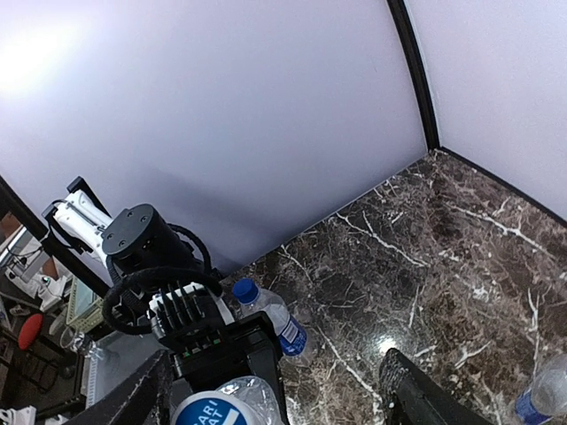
The z-distance from the camera to pixel <165, 306> is 0.135m.
The z-distance from the camera to pixel <20, 279> is 0.652m.
The z-distance from the camera to pixel <379, 61> is 0.648m.
The z-distance from the camera to pixel <129, 57> is 0.488m.
The z-distance from the camera to pixel <291, 272> is 0.680m.
The z-distance from the camera to pixel <375, 20> is 0.593m.
Pixel <75, 389> has a depth from the camera of 0.662m.
